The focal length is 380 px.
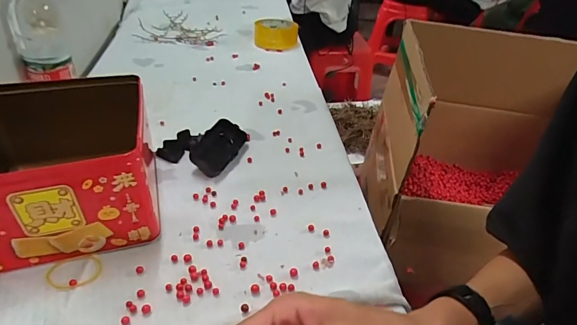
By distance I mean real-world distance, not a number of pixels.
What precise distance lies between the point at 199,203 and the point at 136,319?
0.528ft

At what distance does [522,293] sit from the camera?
1.064ft

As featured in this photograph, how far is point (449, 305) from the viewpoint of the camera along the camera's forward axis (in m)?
0.26

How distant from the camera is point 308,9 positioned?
1631mm

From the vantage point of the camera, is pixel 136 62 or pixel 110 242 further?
pixel 136 62

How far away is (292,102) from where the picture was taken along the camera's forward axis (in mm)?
723

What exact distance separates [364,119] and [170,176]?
894 millimetres

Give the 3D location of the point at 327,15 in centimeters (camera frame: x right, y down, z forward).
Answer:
(16.0, -60.0, 157.1)

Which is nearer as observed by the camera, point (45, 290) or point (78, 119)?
point (45, 290)

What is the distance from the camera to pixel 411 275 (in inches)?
23.79

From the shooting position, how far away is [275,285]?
39.5cm

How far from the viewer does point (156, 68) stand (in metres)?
0.82

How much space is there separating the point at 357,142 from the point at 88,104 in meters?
0.89

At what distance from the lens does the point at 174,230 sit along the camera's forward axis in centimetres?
44.6

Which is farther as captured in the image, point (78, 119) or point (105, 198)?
point (78, 119)

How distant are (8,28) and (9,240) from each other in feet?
1.07

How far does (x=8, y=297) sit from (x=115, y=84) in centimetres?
27.0

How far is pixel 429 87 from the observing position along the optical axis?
492mm

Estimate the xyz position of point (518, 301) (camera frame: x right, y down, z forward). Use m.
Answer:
(0.192, 0.116, 0.320)

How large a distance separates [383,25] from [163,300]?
2.66 metres

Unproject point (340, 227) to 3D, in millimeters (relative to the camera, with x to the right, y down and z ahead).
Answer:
(63, 79, 467)

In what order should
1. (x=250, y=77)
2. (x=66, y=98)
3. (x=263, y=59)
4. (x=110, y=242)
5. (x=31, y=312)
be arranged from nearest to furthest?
1. (x=31, y=312)
2. (x=110, y=242)
3. (x=66, y=98)
4. (x=250, y=77)
5. (x=263, y=59)

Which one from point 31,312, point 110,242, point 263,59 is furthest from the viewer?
point 263,59
